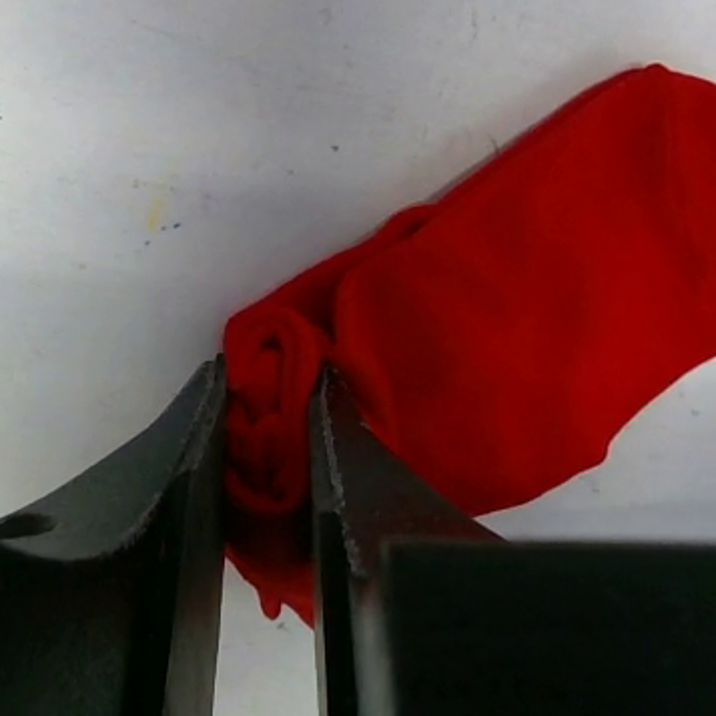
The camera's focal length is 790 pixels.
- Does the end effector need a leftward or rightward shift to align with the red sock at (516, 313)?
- Right.
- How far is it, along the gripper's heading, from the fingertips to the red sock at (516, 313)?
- Roughly 19 millimeters.
